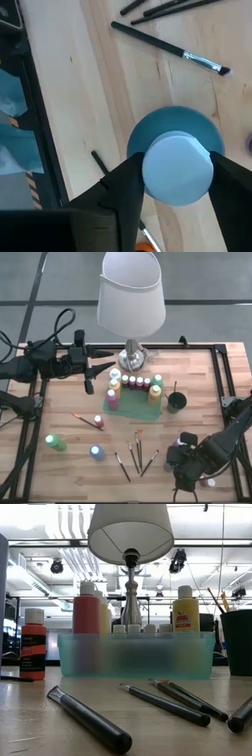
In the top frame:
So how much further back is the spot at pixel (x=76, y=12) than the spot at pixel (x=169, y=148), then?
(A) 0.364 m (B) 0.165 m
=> B
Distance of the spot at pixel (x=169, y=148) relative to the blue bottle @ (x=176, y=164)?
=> 0.007 m.
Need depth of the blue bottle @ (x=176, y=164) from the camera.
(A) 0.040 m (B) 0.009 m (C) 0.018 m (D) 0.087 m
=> D
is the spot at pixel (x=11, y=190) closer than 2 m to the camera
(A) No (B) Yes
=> B
